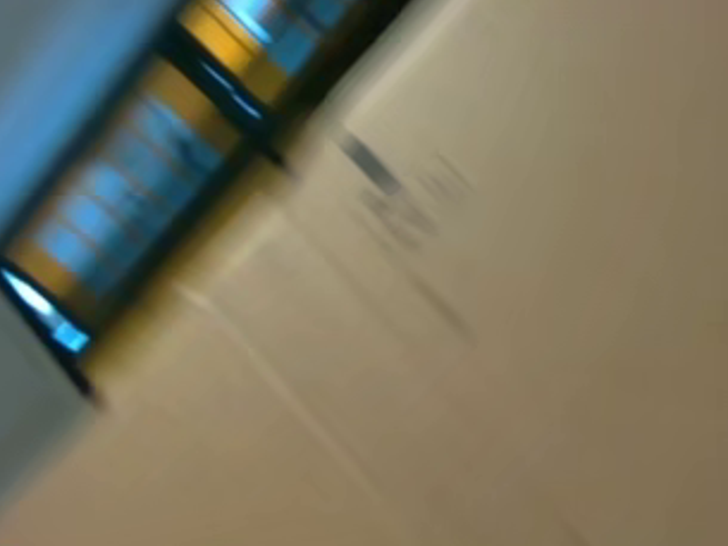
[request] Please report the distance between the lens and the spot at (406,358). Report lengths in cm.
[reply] ~77.2 cm.
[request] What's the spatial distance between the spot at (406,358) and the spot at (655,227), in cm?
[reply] ~26.6 cm.
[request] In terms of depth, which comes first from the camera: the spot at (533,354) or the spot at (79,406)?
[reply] The spot at (533,354).
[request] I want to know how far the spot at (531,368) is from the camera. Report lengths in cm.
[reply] ~72.7 cm.
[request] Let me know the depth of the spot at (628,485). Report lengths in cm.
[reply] ~70.1 cm.
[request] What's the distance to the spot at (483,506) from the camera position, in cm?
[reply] ~75.2 cm.
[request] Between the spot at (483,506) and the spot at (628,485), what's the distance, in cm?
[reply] ~14.2 cm.
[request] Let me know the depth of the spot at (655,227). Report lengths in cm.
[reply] ~67.8 cm.
